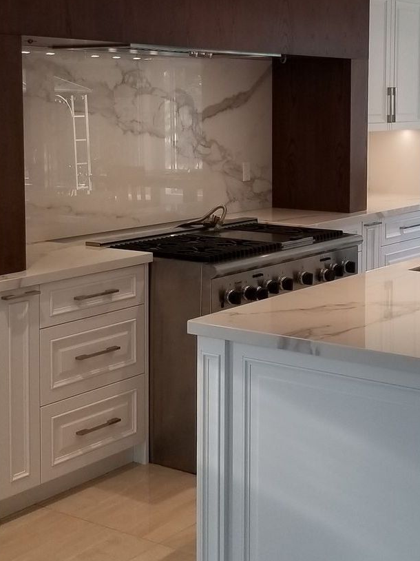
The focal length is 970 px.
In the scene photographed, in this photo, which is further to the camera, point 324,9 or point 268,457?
point 324,9

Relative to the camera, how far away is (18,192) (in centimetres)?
359

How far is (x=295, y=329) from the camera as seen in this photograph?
2652mm

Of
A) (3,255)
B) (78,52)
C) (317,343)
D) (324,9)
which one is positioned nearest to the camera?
(317,343)

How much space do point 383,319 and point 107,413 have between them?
4.97ft

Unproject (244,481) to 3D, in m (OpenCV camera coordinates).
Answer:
(0.10, 0.57, 2.80)

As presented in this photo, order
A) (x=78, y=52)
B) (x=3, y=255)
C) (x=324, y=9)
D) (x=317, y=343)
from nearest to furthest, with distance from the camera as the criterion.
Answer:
(x=317, y=343) → (x=3, y=255) → (x=78, y=52) → (x=324, y=9)

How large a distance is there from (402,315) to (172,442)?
5.01 ft

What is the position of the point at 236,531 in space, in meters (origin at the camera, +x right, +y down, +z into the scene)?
(0.07, 0.71, 2.83)

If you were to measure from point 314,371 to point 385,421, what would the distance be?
228 millimetres

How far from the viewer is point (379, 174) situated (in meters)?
6.61

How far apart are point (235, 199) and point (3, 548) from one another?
266cm

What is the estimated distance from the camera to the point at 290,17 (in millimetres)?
4861

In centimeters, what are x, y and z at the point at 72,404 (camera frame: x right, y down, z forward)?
(-53, 48, 378)

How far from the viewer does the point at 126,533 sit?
351 centimetres

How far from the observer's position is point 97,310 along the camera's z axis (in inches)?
151

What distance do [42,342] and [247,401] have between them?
3.72 ft

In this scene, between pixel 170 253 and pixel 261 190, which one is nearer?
pixel 170 253

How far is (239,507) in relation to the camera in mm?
2808

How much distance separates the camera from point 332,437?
2635 millimetres

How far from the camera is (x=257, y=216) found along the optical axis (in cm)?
535

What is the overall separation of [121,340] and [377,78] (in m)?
2.72

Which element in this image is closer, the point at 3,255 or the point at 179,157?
the point at 3,255
